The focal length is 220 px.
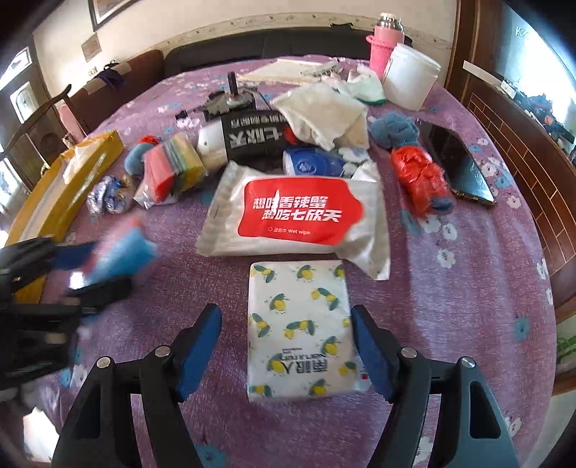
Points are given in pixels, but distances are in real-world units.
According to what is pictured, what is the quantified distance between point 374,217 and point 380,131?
0.14 metres

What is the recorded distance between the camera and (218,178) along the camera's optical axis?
20.0 centimetres

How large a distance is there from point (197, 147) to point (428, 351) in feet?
0.81

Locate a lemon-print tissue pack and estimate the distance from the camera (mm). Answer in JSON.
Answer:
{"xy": [299, 332], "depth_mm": 105}

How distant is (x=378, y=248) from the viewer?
4.89 inches

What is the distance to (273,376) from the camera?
9.8cm

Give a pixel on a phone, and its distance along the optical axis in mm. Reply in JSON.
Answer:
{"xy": [456, 162], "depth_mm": 194}

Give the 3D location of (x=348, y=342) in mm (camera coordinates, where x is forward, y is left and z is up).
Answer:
(100, -32, -47)

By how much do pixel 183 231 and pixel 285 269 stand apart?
9.9 cm

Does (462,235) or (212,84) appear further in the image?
(212,84)

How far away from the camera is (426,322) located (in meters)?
0.12

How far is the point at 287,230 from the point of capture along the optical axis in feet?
0.43

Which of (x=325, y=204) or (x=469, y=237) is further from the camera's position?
(x=469, y=237)

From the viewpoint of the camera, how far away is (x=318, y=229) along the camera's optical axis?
0.13 meters

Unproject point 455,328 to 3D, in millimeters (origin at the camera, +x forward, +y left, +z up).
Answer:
(114, -120, -56)

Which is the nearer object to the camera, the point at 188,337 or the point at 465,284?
the point at 188,337

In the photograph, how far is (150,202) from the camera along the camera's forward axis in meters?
0.18

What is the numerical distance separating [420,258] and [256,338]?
129mm

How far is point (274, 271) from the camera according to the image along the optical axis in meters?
0.13
